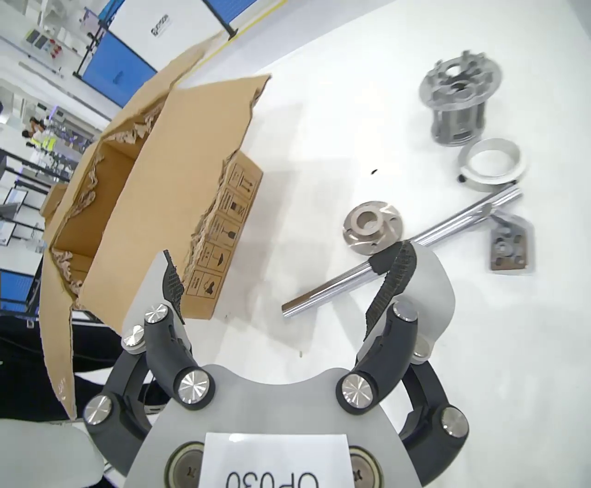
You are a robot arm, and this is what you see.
Q: Does the flanged disc measure less than 4 cm from side to side?
[a] No
[b] Yes
A: [a]
Q: how far the flanged disc @ (371,224) from the cage-shaped hub @ (459,99)
[a] 27.0 cm
[b] 18.1 cm
[c] 12.1 cm
A: [c]
Q: What is the distance between the shiny rod @ (436,232) and the small plate @ (509,246), measured point to point?
[a] 9.8 cm
[b] 5.1 cm
A: [b]
